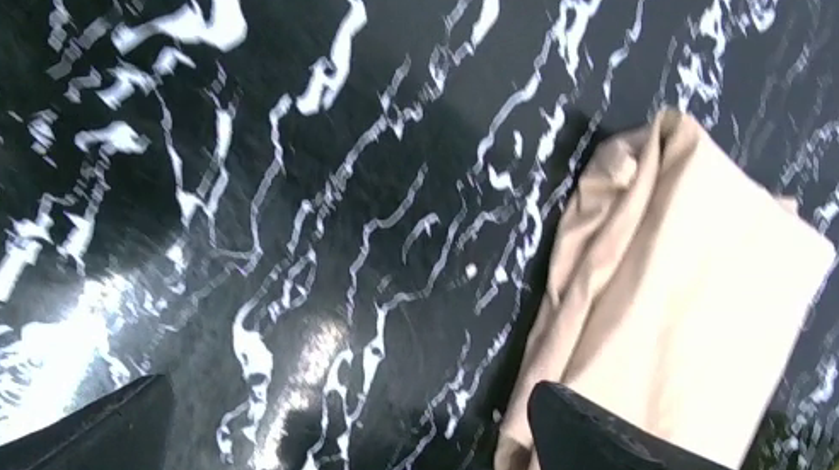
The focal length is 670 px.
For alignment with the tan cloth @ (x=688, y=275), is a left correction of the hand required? no
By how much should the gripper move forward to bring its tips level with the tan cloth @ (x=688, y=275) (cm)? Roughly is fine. approx. 19 cm
